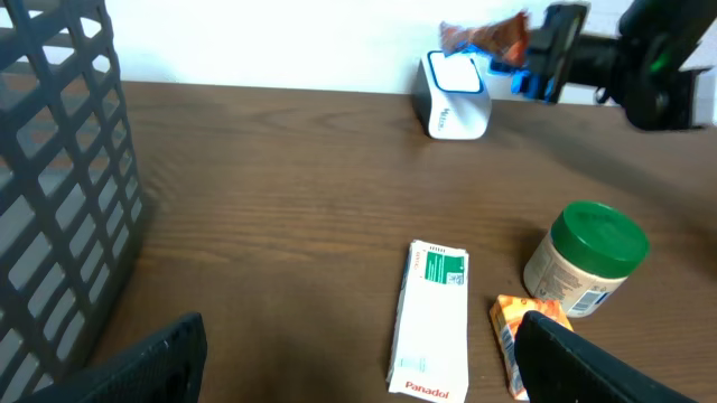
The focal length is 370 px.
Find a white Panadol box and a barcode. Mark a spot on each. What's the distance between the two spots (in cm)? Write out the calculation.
White Panadol box: at (429, 356), depth ~ 25.5 cm
Barcode: at (590, 296), depth ~ 28.8 cm
Offset across the image ~ 14.0 cm
Depth offset = 28.8 - 25.5 = 3.3 cm
Distance = sqrt(offset across the image**2 + depth offset**2) = sqrt(14.0**2 + 3.3**2) = 14.4 cm
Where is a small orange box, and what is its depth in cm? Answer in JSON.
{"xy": [511, 307], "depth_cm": 28.7}
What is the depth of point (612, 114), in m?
0.665
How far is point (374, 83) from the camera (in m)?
0.609
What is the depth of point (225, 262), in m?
0.325
